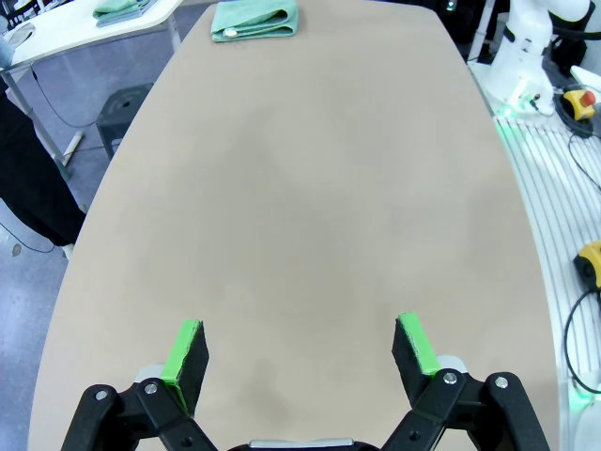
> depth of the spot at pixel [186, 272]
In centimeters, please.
36.3 cm.
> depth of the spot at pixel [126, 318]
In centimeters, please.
33.5 cm.
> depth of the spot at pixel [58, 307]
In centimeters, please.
34.1 cm.
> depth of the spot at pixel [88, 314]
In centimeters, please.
33.8 cm.
